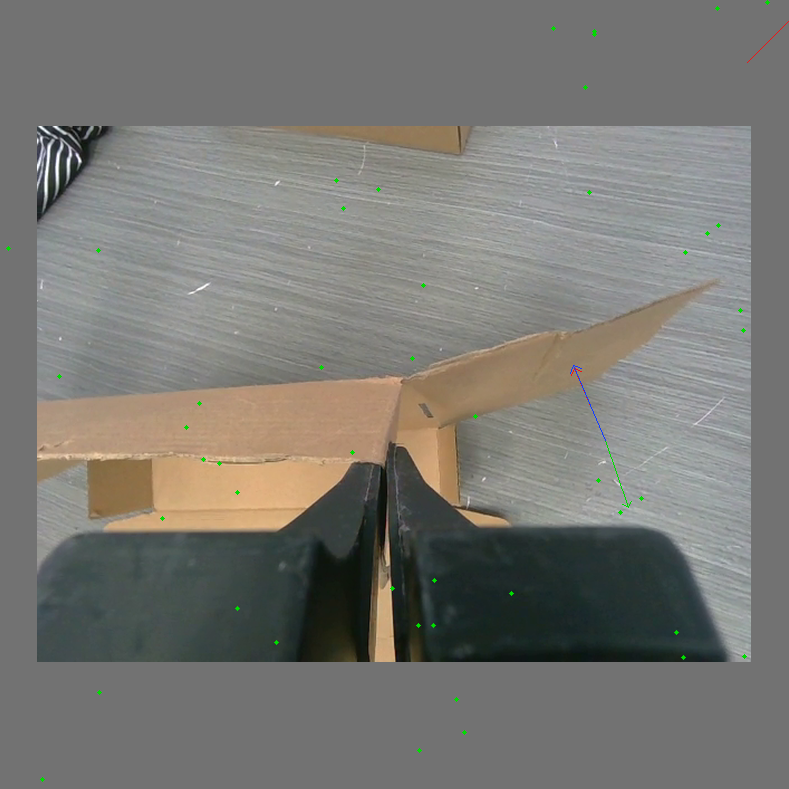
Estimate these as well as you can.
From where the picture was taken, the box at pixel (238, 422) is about 15.0 cm away.
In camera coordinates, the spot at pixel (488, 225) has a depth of 36.1 cm.
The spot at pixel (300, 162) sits 40.7 cm from the camera.
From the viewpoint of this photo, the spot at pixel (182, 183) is 43.1 cm away.
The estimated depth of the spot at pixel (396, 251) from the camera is 37.5 cm.
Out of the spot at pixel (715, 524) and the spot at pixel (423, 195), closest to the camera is the spot at pixel (715, 524).
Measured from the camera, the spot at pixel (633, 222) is 33.8 cm away.
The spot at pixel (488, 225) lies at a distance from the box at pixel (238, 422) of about 29.3 cm.
